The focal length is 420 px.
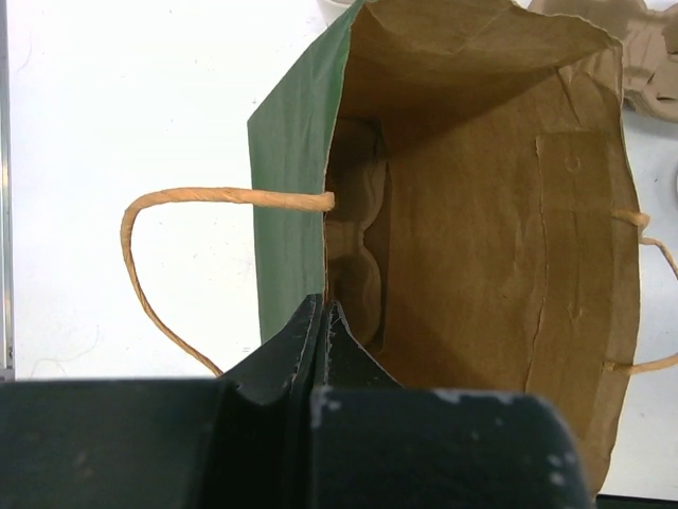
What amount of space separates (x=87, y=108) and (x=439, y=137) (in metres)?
0.410

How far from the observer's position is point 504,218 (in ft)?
0.812

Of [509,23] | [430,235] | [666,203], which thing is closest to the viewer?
[509,23]

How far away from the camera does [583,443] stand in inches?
7.80

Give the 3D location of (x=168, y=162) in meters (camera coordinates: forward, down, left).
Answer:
(0.467, -0.109, 0.189)

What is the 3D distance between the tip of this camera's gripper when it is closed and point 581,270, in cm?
13.9

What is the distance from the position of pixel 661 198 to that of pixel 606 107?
338 mm

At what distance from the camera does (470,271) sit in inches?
10.69

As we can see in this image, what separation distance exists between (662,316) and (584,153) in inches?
14.00

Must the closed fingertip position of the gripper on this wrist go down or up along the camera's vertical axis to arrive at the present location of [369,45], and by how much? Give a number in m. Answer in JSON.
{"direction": "up", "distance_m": 0.115}

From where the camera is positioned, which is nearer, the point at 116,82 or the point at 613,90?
the point at 613,90

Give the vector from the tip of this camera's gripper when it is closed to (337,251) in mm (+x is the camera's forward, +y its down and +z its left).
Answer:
(206, -23, -5)

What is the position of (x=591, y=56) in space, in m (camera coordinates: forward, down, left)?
(0.177, -0.087, -0.109)

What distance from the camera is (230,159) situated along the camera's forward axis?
0.462m

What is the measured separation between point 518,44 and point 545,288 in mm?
123

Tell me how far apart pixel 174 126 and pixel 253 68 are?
0.360ft

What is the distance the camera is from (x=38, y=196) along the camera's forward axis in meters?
0.480

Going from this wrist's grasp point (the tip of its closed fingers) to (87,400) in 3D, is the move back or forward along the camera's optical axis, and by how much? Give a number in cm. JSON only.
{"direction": "back", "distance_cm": 11.6}

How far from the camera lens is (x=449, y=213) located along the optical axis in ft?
0.940

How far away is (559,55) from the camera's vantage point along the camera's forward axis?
181 mm

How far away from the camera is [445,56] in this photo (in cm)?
19.5

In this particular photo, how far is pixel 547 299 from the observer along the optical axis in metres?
0.224

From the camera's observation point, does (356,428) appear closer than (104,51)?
Yes

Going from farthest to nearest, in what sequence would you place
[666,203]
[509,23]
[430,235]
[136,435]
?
[666,203], [430,235], [509,23], [136,435]

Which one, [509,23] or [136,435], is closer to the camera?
[136,435]

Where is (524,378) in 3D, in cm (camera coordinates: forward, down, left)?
(23.2, 6.7, -10.6)

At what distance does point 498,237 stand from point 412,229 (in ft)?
0.262
